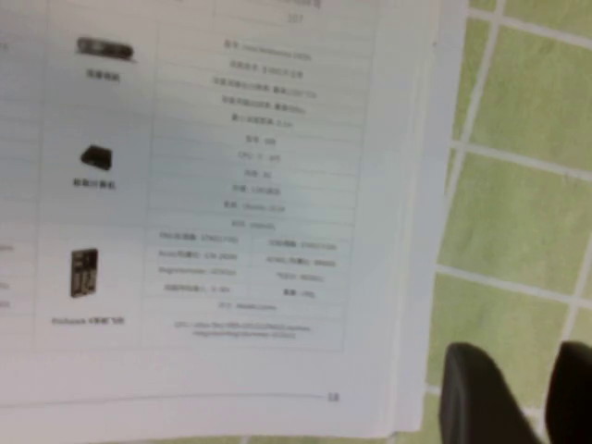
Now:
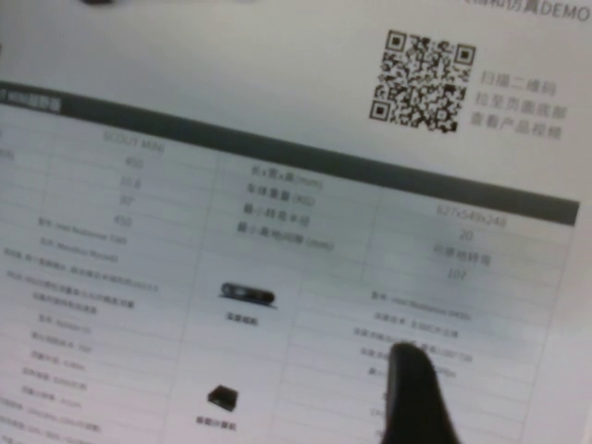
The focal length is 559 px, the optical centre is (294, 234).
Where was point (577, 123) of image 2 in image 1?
out of view
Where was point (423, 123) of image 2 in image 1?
out of view
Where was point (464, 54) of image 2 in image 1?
out of view
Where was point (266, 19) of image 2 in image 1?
out of view
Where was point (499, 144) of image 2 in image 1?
out of view
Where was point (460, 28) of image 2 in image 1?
out of view
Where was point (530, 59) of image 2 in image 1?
out of view
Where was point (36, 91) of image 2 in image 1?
out of view
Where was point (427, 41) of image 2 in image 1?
out of view
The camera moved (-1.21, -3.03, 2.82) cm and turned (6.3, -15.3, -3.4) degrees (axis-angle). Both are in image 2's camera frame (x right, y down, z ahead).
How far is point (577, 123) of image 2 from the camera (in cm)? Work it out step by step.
In image 1: out of view, so can't triangulate
Estimated depth ≈ 14.0 cm
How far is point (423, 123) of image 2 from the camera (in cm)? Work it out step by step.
In image 1: out of view, so can't triangulate
Estimated depth ≈ 14.5 cm
